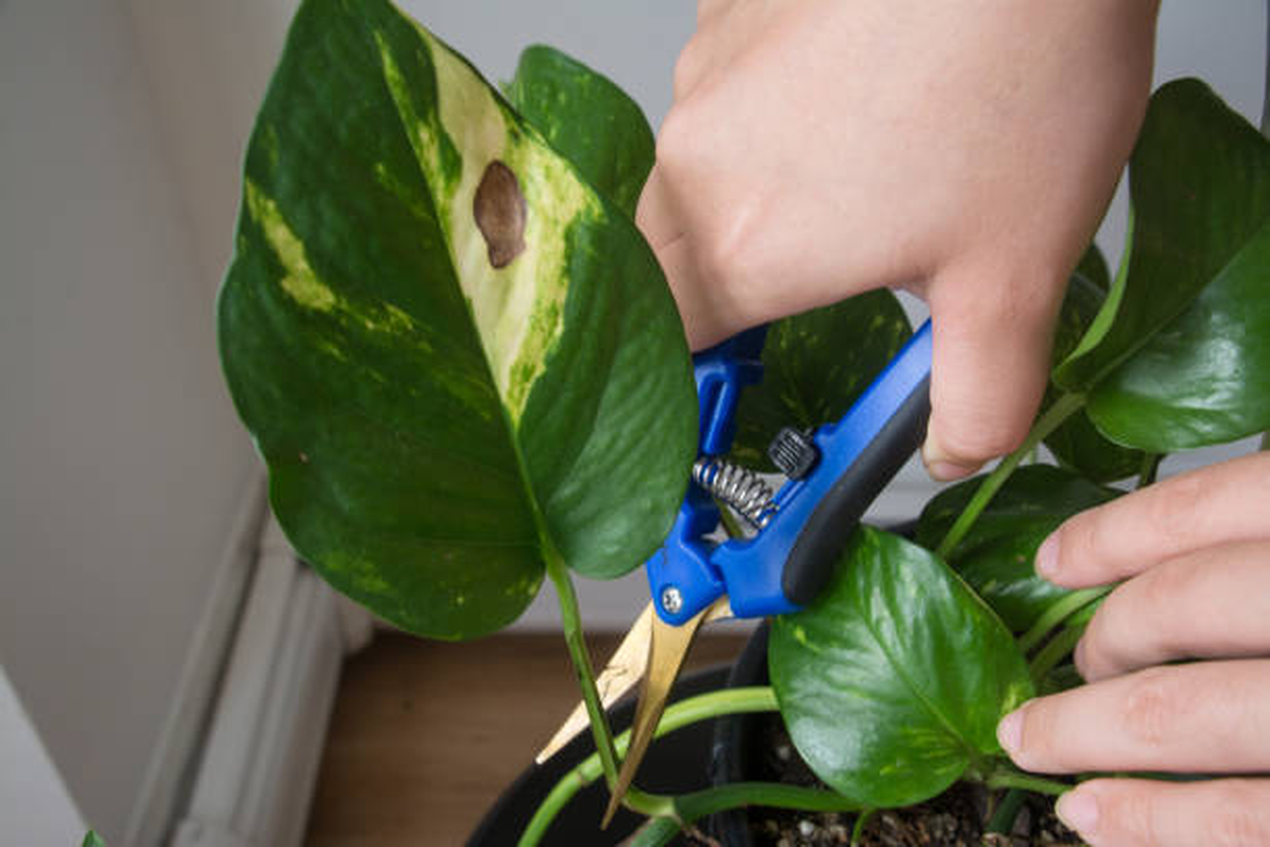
Q1. Let me know the depth of the blue shear handle at pixel (831, 490). [mm] Leave out the unit.
A1. 320

Q2. The pruning shears at pixel (775, 522): more than 200 millimetres from the lens or not? True or false?
A2. True.

Q3. Estimate the distance from the camera to the metal spring on shears at pixel (735, 488). [mm] Leave out the unit.
A3. 322

